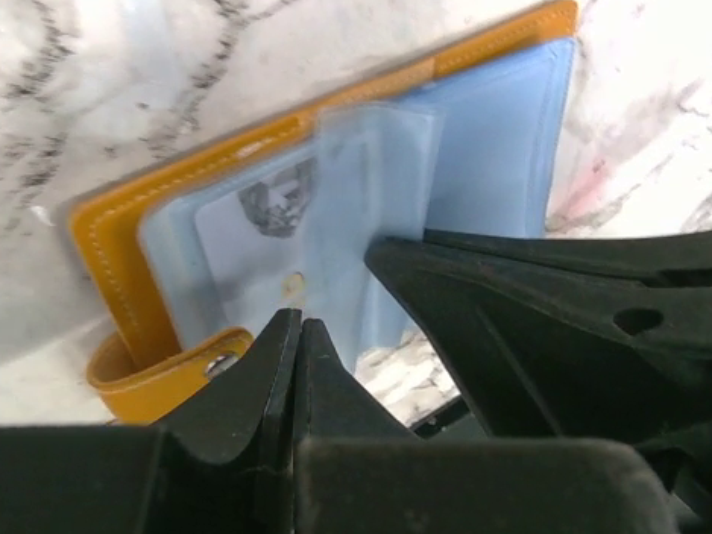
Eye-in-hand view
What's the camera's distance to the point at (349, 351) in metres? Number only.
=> 0.209
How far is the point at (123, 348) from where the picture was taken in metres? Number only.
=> 0.151
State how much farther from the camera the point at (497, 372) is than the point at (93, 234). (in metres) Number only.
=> 0.045
